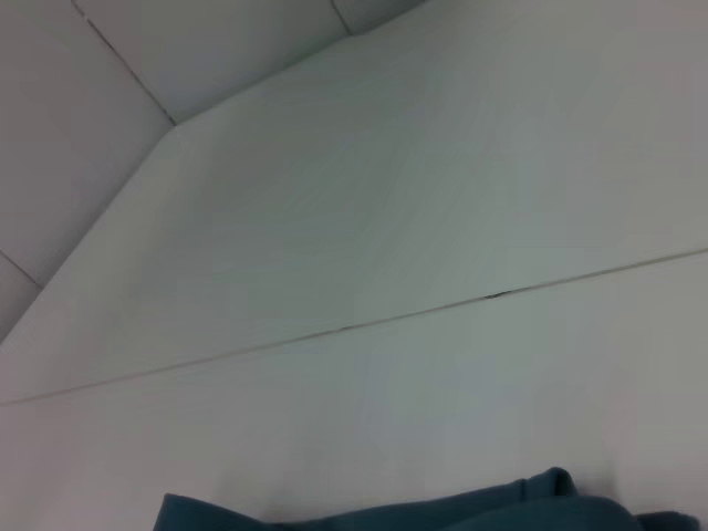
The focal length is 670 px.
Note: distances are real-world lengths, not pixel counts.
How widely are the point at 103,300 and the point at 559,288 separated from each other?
556 millimetres

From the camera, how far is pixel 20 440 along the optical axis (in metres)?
0.617

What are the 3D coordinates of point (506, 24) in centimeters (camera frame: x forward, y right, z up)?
(68.8, 14.9, 24.8)

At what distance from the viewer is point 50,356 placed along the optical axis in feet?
2.379

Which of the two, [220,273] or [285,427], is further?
[220,273]

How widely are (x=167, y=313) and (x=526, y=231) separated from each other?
0.363 metres

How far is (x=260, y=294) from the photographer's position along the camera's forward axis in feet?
1.848

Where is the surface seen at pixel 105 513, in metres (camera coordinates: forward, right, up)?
(0.458, -0.172, -0.166)

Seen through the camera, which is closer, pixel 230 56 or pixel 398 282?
pixel 398 282

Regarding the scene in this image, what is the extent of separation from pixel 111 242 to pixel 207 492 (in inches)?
22.28

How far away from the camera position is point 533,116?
525 mm

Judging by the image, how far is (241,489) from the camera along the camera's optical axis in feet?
1.310

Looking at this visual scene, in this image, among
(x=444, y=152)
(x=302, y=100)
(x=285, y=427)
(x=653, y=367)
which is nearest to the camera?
(x=653, y=367)

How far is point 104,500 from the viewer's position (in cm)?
47.1

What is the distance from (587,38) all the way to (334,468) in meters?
0.417

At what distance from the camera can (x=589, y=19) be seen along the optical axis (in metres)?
0.593

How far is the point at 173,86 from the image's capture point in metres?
1.108

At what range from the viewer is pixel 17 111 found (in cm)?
94.9

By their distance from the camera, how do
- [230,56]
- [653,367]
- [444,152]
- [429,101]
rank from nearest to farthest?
[653,367] < [444,152] < [429,101] < [230,56]

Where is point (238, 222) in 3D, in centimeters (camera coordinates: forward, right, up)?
(70.3, -12.8, 4.8)

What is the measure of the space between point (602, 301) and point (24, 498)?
0.464m

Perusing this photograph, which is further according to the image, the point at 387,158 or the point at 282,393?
the point at 387,158

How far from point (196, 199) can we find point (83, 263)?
0.194m
